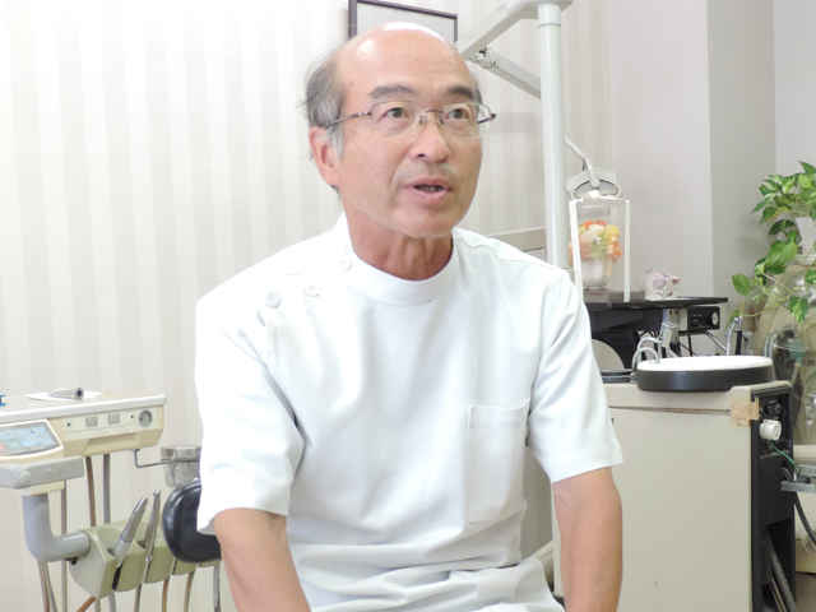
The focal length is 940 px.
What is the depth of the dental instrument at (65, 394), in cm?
170.0
